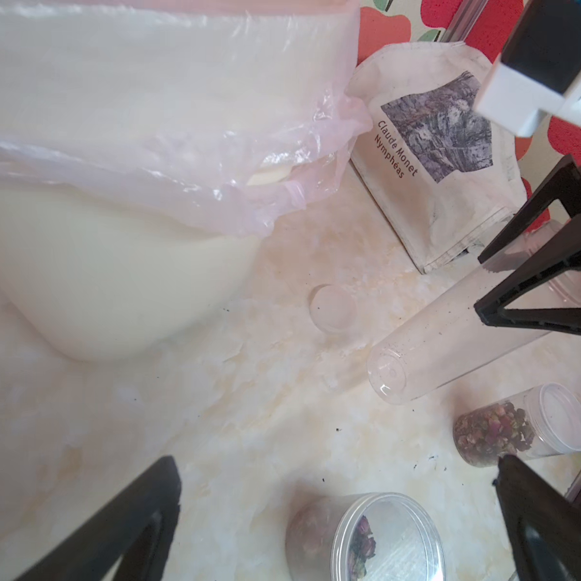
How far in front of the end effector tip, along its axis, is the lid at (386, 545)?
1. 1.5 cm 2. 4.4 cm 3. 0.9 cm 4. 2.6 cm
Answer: 2. 4.4 cm
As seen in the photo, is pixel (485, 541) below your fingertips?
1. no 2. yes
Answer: 2. yes
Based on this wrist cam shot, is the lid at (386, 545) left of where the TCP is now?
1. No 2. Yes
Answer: 1. No
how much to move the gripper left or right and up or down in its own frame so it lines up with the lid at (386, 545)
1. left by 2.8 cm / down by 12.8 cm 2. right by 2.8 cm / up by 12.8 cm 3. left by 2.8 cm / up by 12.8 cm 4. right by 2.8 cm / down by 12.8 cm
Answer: 4. right by 2.8 cm / down by 12.8 cm
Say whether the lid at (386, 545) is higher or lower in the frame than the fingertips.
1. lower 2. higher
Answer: 1. lower
